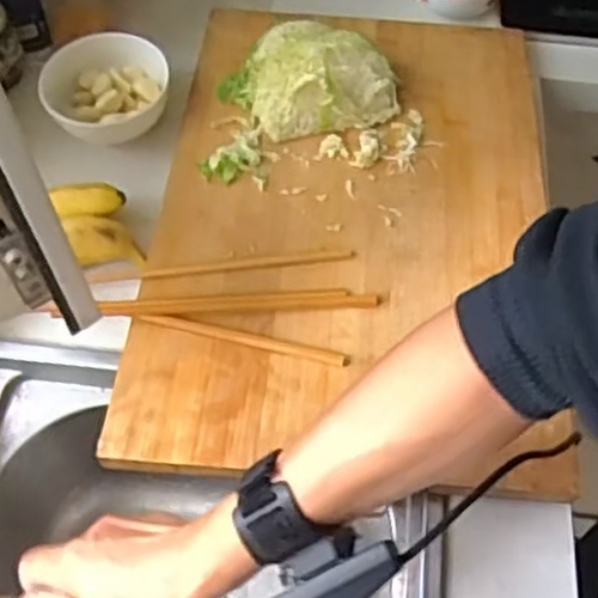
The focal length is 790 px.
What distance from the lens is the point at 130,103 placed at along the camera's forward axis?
0.742 m

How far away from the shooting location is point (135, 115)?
0.718m

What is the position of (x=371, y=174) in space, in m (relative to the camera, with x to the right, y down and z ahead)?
(0.066, -0.114, 0.699)

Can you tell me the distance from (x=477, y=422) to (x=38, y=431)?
1.252 ft

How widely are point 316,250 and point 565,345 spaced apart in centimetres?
35.2

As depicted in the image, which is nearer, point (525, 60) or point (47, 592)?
point (47, 592)

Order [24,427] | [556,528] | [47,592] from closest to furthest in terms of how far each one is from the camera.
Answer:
1. [47,592]
2. [556,528]
3. [24,427]

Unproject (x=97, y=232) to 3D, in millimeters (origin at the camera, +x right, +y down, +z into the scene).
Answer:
(-166, -58, 665)

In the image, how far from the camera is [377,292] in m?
0.639

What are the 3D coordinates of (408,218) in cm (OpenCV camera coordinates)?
(9.5, -7.2, 67.5)

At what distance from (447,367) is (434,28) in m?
0.541

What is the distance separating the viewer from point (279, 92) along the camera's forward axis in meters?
0.703

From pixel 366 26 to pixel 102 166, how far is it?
307 millimetres

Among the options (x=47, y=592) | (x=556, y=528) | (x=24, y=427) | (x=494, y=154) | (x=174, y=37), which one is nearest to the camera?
(x=47, y=592)

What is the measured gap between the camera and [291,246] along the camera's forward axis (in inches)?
25.97

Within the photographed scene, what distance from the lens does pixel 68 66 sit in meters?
0.738

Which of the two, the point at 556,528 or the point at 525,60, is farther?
the point at 525,60

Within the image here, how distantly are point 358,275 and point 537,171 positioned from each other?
20.4 cm

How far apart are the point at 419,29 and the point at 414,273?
30.5cm

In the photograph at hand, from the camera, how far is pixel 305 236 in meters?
0.666

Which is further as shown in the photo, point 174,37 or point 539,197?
point 174,37

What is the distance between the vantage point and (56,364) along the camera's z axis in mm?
651

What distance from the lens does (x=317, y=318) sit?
2.061ft
